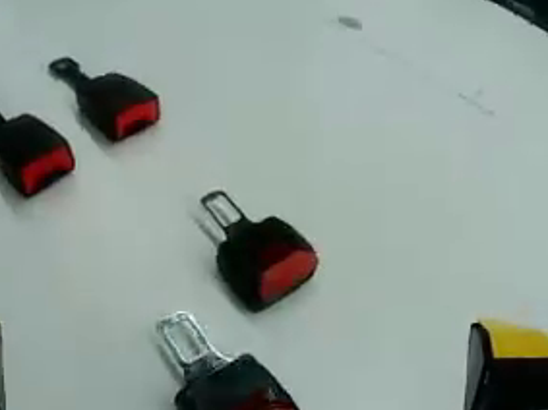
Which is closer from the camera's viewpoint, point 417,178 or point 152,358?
point 152,358

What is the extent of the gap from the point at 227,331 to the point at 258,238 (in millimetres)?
57

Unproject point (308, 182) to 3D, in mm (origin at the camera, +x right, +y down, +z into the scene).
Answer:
(27, -17, 311)

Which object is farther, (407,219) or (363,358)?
(407,219)

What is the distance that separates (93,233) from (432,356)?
0.768ft

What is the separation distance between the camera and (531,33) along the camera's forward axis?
2.626ft

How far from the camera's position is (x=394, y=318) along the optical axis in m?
0.260

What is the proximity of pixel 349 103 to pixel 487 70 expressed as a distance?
326 mm

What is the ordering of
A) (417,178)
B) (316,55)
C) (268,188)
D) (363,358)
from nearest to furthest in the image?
(363,358) → (268,188) → (417,178) → (316,55)

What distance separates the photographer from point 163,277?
0.771 ft

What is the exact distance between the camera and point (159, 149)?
0.291 metres

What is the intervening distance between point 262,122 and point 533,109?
1.510 feet

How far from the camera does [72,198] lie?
0.247 m

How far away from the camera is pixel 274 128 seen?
0.339 metres

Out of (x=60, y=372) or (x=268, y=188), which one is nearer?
(x=60, y=372)

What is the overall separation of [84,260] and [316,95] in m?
0.260

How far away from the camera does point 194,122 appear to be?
1.044 feet

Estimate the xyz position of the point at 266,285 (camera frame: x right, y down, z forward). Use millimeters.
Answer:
(-4, 45, 229)

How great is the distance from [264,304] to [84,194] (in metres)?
0.136

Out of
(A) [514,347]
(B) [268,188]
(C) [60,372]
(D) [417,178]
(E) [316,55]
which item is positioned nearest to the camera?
(A) [514,347]

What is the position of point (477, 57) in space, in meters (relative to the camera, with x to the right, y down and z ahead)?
(0.334, -0.225, 0.575)

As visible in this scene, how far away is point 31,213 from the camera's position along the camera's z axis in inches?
9.08

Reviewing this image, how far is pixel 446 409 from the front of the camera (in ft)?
0.749
